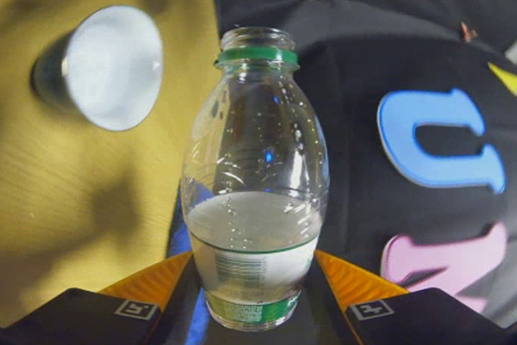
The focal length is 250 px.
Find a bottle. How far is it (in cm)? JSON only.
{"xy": [253, 183], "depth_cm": 9.1}
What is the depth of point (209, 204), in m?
0.097
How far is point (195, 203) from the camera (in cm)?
10.1
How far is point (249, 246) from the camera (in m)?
0.097
